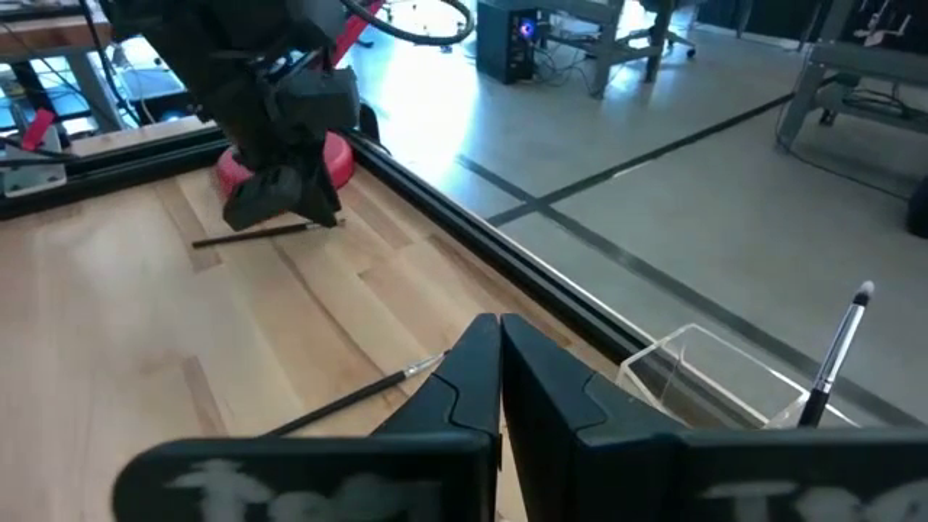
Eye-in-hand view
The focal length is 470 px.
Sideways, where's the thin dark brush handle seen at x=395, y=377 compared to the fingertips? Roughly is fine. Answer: 0.05m to the left
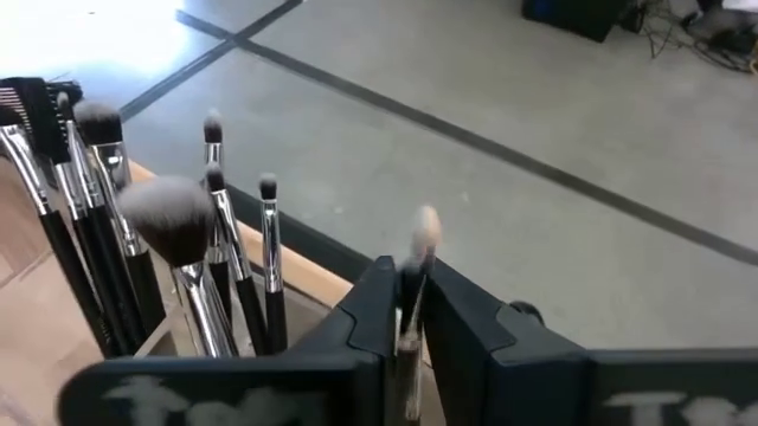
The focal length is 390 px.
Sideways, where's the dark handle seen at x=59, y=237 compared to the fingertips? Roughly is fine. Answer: 0.12m to the left
